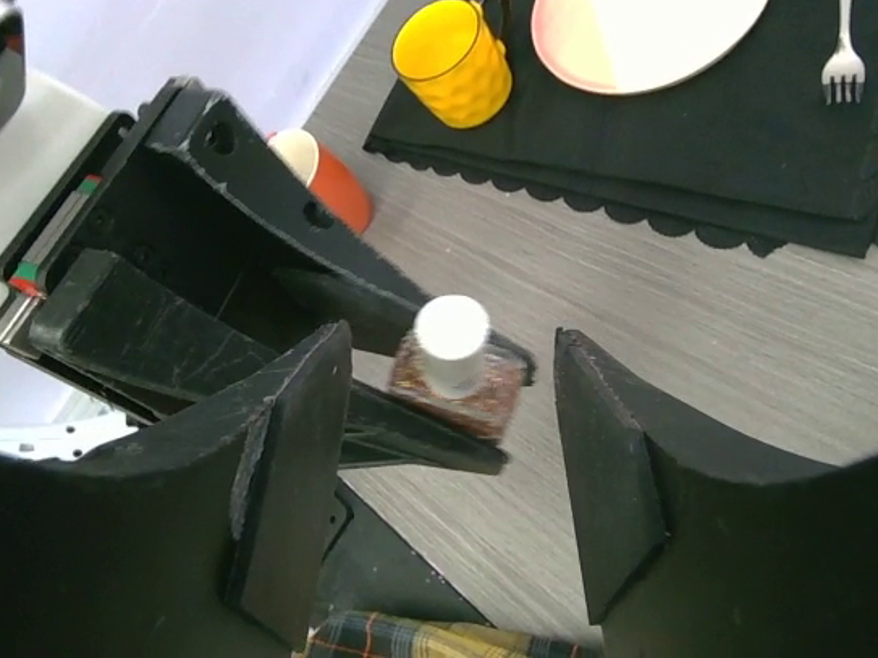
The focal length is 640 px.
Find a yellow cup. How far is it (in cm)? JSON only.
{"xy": [448, 55], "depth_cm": 55.5}
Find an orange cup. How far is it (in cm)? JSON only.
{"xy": [312, 164], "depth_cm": 56.3}
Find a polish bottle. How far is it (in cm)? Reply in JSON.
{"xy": [455, 375], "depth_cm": 14.8}
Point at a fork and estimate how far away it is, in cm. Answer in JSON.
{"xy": [843, 71], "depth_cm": 45.9}
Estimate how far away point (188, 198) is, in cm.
16.0
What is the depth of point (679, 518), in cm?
6.5
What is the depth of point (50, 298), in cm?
12.8
